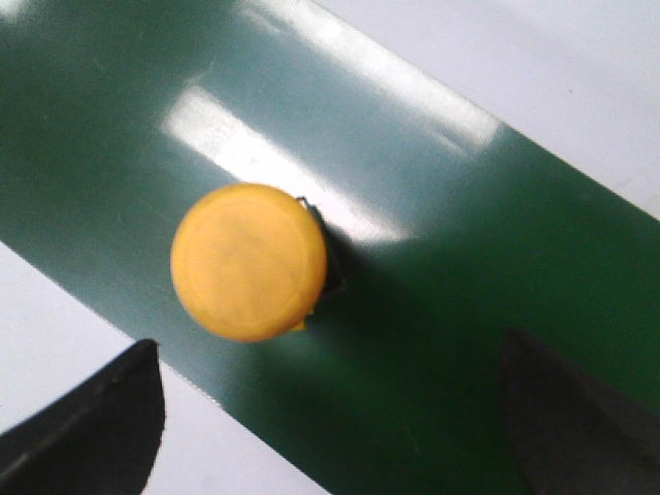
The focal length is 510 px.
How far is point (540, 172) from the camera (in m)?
0.185
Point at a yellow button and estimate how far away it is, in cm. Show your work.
Pixel: (249, 246)
Endpoints: (249, 184), (249, 340)
Size in the image = 340 - 184 = 156 px
True size ≈ 3.5 cm
Depth = focal length * true size / size in the image = 510 * 3.5 / 156 = 11.4 cm
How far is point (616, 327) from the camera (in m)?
0.181
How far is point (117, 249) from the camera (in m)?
0.200
